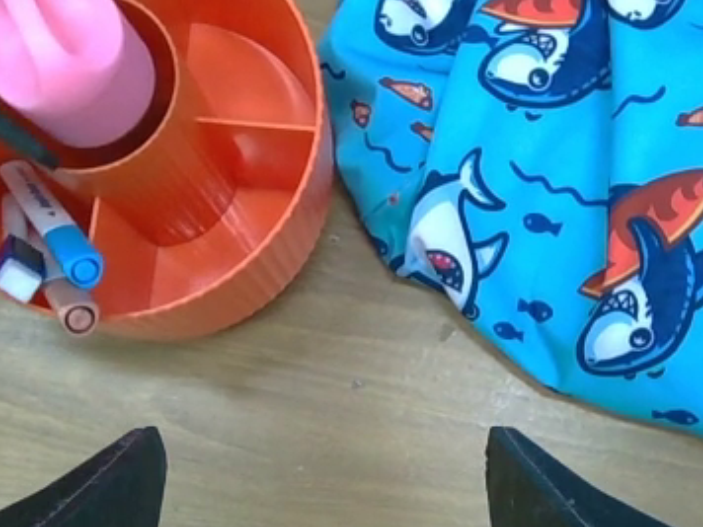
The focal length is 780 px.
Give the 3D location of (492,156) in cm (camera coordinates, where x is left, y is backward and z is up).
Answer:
(-5.9, -33.2, 4.4)

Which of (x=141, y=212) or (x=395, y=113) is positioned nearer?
(x=141, y=212)

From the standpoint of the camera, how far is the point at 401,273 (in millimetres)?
339

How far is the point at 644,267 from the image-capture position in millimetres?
301

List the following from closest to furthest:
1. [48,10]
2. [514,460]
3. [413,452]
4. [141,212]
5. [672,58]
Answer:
[514,460] < [48,10] < [141,212] < [672,58] < [413,452]

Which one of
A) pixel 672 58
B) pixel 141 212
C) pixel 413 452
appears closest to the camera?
pixel 141 212

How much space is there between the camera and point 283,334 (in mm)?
353

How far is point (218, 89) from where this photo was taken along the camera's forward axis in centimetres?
35.1

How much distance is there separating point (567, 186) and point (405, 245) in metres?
0.073

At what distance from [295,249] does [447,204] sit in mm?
69

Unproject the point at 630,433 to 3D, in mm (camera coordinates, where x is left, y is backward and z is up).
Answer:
(-123, -334, -75)

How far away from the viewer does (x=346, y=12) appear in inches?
13.96

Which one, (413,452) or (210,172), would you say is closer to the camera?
(210,172)

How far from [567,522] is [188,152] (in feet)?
0.698

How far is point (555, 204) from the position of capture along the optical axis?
1.092 ft

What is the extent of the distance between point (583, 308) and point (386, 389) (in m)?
0.093

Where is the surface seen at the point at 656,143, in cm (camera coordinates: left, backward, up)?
(-11.8, -30.5, 4.6)

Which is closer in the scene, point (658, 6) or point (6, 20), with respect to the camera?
point (6, 20)

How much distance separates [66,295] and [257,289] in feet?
0.243

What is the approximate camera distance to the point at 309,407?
13.58 inches

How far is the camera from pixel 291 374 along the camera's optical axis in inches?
13.72

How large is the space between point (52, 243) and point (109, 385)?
0.361 feet

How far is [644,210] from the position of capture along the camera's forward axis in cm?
30.2
